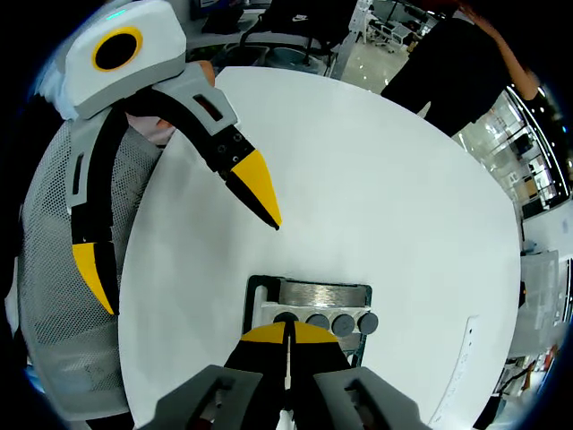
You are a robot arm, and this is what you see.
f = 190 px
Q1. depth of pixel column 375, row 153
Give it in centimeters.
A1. Approximately 25.7 centimeters.

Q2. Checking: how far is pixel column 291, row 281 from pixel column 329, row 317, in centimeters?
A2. Approximately 4.4 centimeters.

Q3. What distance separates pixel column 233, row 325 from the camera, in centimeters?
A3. Approximately 17.5 centimeters.

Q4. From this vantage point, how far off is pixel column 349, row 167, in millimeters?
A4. Approximately 242 millimeters.

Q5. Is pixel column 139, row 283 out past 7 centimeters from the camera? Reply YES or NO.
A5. YES.

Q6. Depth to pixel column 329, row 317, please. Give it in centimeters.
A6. Approximately 13.9 centimeters.

